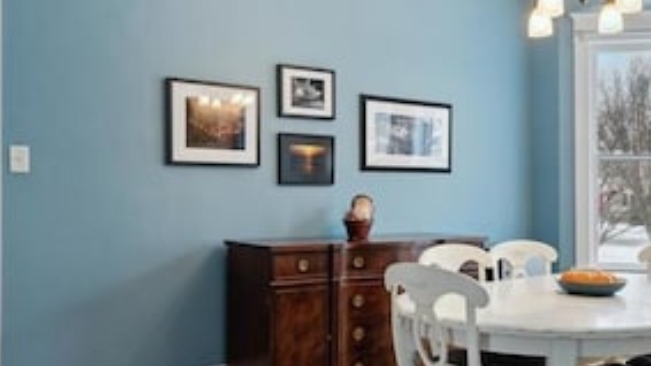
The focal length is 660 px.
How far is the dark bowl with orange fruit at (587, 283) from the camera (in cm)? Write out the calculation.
Opposite edges: (557, 283), (626, 283)
Physical span ≈ 27.4 cm
Span in the image = 626 - 557 = 69 px
Depth = focal length × physical span / span in the image = 660 × 27.4 / 69 = 262.1 cm
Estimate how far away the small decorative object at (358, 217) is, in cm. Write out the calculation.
Opposite edges: (362, 193), (354, 242)
Physical span ≈ 27.3 cm
Span in the image = √((362 - 354)² + (242 - 193)²) = 50 px
Depth = focal length × physical span / span in the image = 660 × 27.3 / 50 = 360.4 cm
